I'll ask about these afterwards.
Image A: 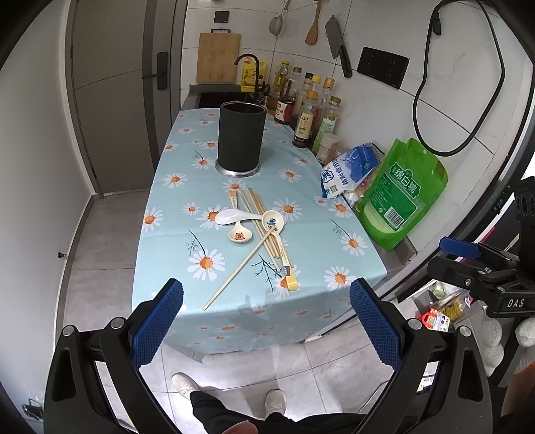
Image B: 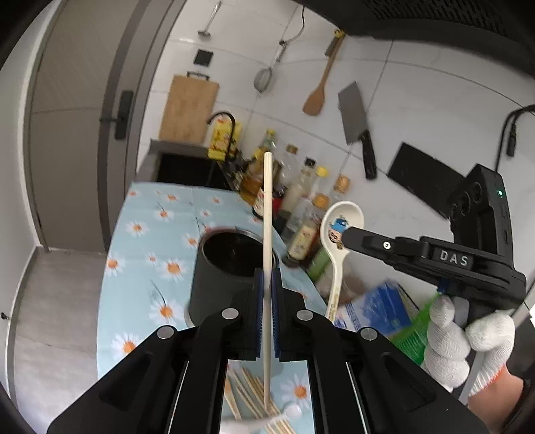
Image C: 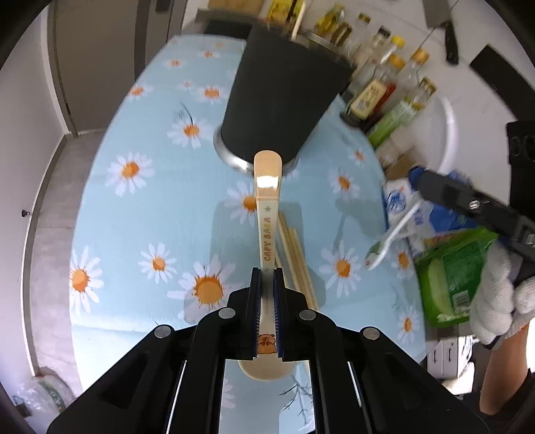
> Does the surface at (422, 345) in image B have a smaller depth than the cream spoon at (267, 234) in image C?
Nope.
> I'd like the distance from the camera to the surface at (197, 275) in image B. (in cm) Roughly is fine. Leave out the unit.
25
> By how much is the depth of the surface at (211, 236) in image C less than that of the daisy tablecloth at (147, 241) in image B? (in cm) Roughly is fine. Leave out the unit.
22
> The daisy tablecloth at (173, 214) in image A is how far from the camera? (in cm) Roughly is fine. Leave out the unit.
39
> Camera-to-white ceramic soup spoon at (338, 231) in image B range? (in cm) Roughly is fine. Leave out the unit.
17
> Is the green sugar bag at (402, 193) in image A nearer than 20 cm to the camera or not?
Nope.
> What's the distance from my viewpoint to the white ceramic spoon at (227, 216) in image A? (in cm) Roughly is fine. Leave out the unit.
38
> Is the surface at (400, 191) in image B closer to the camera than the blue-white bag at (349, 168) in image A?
Yep.
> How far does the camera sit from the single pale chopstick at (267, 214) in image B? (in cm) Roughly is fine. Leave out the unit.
13
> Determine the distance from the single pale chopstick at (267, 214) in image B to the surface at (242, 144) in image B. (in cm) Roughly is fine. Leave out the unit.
114
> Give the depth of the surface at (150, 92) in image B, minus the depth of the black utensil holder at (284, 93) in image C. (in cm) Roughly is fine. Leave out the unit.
64
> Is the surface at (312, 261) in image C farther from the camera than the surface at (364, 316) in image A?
Yep.
